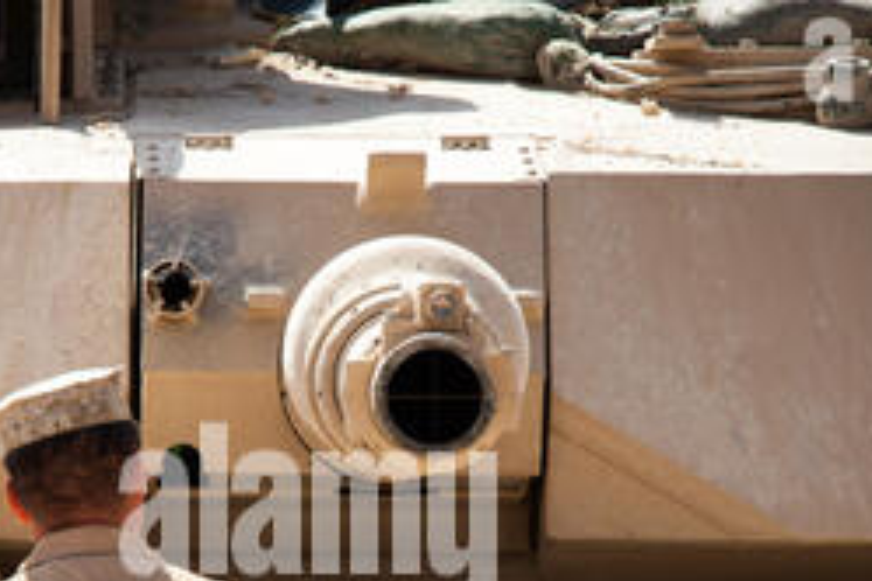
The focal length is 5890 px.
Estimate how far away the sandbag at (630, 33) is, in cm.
1725.8
